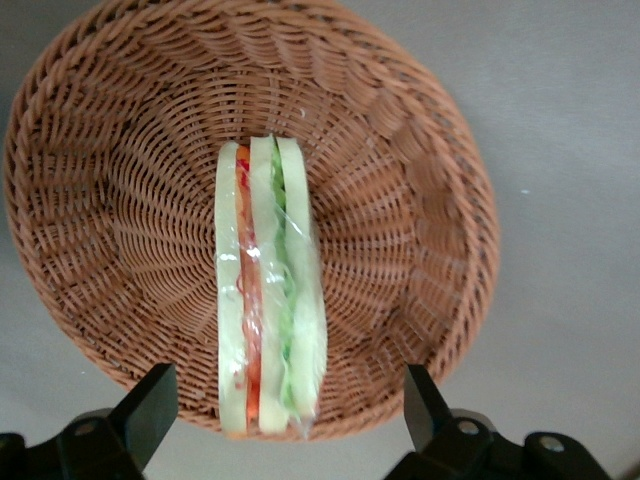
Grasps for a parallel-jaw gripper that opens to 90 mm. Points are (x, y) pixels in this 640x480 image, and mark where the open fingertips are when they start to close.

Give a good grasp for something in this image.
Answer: [[215, 293], [342, 290]]

